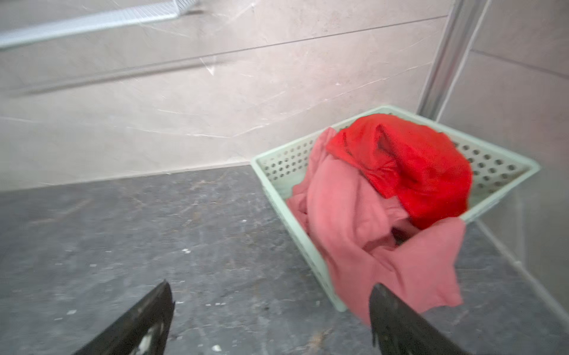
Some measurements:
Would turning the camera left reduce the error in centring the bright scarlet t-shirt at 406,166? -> no
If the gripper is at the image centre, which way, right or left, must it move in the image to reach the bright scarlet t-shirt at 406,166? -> right
